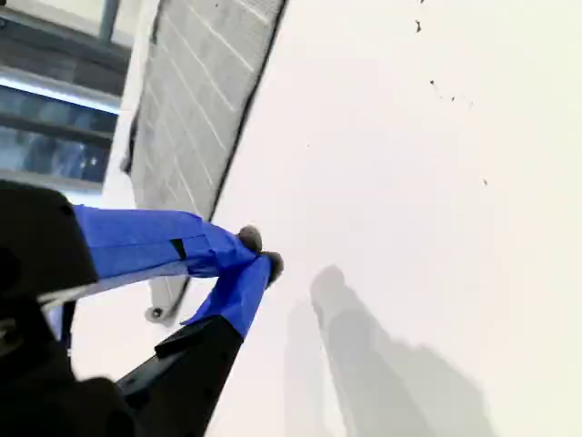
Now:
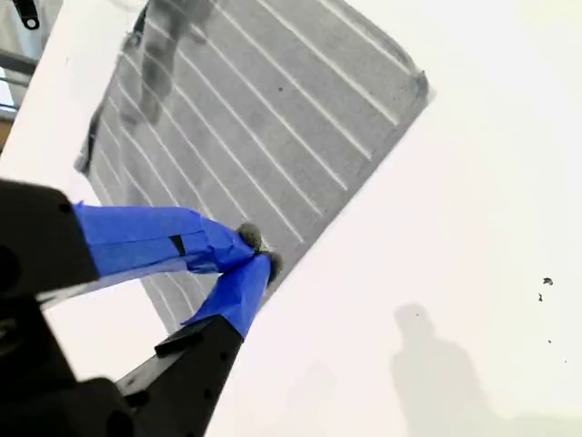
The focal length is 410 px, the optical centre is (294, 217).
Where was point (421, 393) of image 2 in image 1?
[304, 224]
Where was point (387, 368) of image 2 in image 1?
[277, 210]
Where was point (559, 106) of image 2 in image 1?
out of view
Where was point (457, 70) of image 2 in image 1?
out of view
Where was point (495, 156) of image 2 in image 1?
out of view
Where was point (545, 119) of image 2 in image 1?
out of view
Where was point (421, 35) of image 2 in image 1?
out of view
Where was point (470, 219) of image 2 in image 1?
out of view
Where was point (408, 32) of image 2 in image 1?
out of view
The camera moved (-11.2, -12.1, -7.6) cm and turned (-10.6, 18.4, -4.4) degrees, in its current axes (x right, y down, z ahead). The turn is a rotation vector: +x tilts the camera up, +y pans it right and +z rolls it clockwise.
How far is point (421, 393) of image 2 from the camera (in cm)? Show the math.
Match in image 1: (304, 224)
Lens distortion: small
Corrected for the turn = (304, 224) rotated by (10.6, -18.4, 4.4) degrees = (170, 141)
Parallax in y = 141 − 393 = -252 px
Pixels from centre = 141 − 217 = -76 px
Depth = (focal length × move down − pixels from centre × move ahead) / parallax = (410 × (-12.1) − (-76) × (-7.6)) / (-252) = (-4961 − 577.6) / (-252) = -5538.6 / (-252) = 22.0 cm
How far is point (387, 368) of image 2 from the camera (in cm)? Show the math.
Match in image 1: (277, 210)
Lens distortion: small
Corrected for the turn = (277, 210) rotated by (10.6, -18.4, 4.4) degrees = (140, 122)
Parallax in x = 140 − 387 = -247 px
Pixels from centre = 140 − 294 = -154 px
Depth = (focal length × move right − pixels from centre × move ahead) / parallax = (410 × (-11.2) − (-154) × (-7.6)) / (-247) = (-4592 − 1170.4) / (-247) = -5762.4 / (-247) = 23.3 cm
